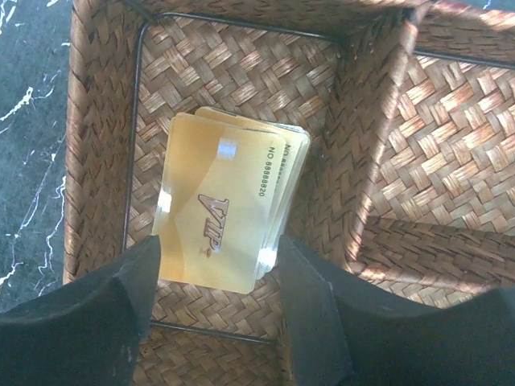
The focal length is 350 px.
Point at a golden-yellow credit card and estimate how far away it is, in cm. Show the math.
Pixel: (223, 158)
Endpoints: (199, 284), (229, 125)
Size in the image = √((229 - 199)² + (284 - 125)²) = 162 px
True size ≈ 8.8 cm
Distance = focal length × true size / size in the image = 350 × 8.8 / 162 = 19.0 cm
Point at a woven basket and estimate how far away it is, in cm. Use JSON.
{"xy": [429, 203], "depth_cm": 20.7}
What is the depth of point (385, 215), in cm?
20.9
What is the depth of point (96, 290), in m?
0.085
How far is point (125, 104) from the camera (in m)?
0.180
